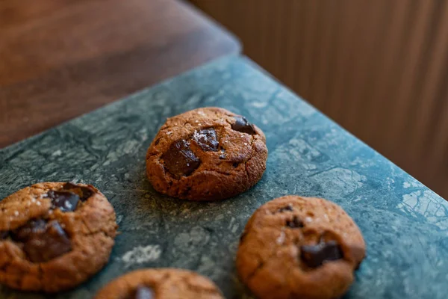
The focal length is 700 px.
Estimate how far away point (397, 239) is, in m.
0.38
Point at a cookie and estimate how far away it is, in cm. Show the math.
Pixel: (206, 155)
Edges: (146, 163), (266, 148)
Apparent span = sqrt((266 - 146)**2 + (163 - 148)**2) = 121 px
Actual span ~ 7.1 cm
Distance from the camera = focal length * actual span / apparent span = 700 * 7.1 / 121 = 41.1 cm
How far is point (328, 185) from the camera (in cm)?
41.0
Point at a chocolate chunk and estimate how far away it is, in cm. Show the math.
Pixel: (46, 242)
Edges: (23, 248), (68, 237)
Apparent span = sqrt((68 - 23)**2 + (248 - 237)**2) = 46 px
Actual span ~ 2.4 cm
Distance from the camera = focal length * actual span / apparent span = 700 * 2.4 / 46 = 36.5 cm
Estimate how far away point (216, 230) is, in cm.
38.4
